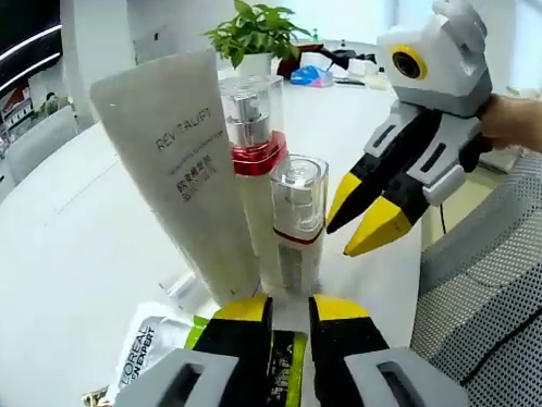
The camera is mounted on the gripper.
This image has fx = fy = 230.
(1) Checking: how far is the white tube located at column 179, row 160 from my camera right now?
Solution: 3.0 inches
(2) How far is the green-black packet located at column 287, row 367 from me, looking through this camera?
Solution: 5.5 inches
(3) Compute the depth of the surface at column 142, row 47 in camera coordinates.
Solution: 86.8 inches
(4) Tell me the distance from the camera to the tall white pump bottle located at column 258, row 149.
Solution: 4.8 inches
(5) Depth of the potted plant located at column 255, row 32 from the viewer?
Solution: 25.5 inches
